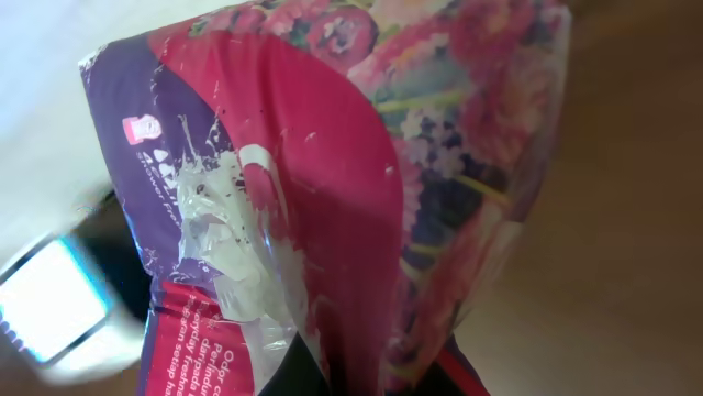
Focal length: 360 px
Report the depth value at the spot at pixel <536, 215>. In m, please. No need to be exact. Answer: 0.22 m
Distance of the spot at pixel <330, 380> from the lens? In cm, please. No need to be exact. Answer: 7 cm
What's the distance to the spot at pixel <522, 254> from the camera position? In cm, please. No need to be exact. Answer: 22 cm
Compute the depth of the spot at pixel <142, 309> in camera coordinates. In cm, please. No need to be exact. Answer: 30 cm
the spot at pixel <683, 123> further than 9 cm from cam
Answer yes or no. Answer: yes
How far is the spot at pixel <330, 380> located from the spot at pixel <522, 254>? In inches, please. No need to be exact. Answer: 8 in
